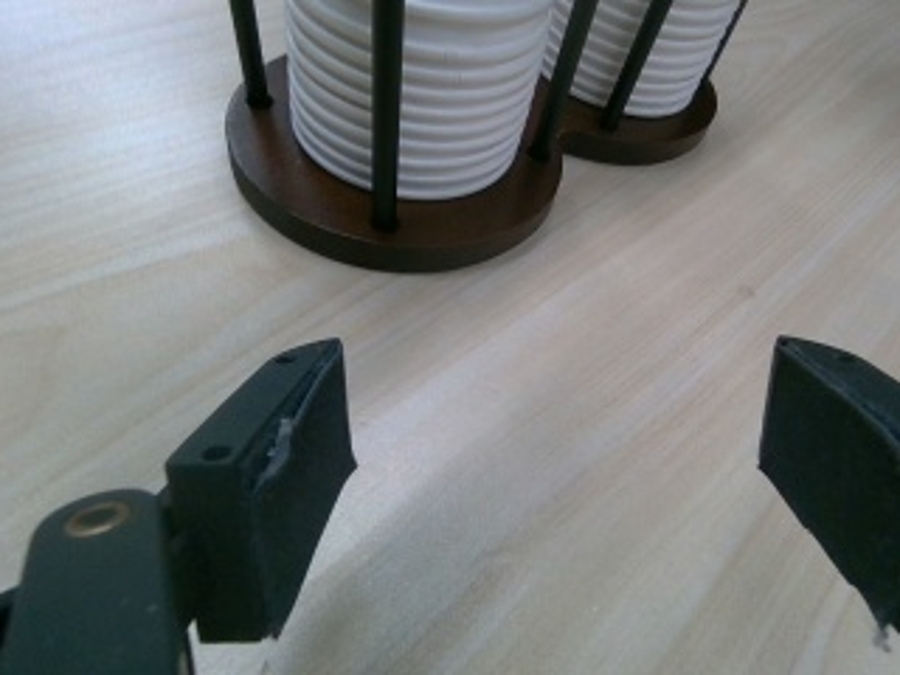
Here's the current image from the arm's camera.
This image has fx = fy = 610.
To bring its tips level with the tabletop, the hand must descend 1.6 inches.
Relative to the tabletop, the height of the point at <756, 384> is 0.0 inches.
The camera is 5.2 inches above the tabletop.
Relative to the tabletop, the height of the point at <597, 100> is 0.6 inches.
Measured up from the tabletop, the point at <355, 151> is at 0.9 inches.
